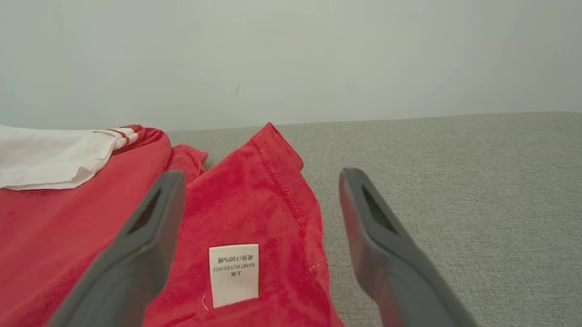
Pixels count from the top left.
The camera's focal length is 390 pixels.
the small white label at pixel 230,258 width, estimated - 26 millimetres
deeper of the small white label at pixel 230,258 and the garment at pixel 22,159 - The garment
direct distance the small white label at pixel 230,258–the garment at pixel 22,159 - 244 millimetres
